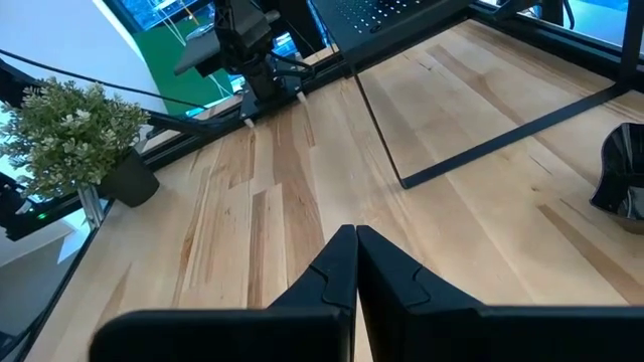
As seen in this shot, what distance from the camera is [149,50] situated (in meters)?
2.759

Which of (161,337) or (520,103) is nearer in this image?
(161,337)

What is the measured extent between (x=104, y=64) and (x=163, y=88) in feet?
1.614

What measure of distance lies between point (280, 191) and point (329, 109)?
173 millimetres

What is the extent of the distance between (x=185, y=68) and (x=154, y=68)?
233.5cm

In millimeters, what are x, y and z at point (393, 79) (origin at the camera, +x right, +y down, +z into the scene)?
(99, -154, 493)

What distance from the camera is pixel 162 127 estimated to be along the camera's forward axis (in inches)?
22.79

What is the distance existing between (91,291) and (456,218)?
471 millimetres

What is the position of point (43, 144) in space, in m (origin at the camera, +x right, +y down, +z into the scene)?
(-0.377, -0.050, 0.429)

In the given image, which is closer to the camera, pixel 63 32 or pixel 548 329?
pixel 548 329

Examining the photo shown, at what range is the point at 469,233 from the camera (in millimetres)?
263

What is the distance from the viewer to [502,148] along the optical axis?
1.019ft

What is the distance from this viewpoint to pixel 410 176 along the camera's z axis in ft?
1.102

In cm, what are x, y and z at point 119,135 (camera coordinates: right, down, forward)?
(-30.4, -6.8, 47.3)

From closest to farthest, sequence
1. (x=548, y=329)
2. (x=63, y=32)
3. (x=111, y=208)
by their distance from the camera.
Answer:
(x=548, y=329) < (x=111, y=208) < (x=63, y=32)

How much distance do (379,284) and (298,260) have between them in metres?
0.257

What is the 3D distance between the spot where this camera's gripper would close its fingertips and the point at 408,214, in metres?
0.204

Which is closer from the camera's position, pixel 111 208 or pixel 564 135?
pixel 564 135

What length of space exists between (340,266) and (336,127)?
0.404 meters

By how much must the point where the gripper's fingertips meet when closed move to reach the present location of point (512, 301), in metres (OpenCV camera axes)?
(0.112, 0.061, 0.106)

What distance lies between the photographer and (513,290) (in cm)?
22.0

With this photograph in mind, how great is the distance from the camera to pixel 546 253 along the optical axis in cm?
22.7

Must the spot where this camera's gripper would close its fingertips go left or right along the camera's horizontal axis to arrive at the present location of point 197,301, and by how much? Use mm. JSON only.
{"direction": "left", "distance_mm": 146}

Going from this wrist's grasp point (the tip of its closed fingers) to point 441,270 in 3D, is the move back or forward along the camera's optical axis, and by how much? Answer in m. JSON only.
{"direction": "forward", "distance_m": 0.142}

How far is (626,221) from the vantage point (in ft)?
0.690

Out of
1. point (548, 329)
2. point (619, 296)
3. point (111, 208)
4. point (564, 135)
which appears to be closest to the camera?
point (548, 329)

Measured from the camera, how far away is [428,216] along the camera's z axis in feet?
0.960
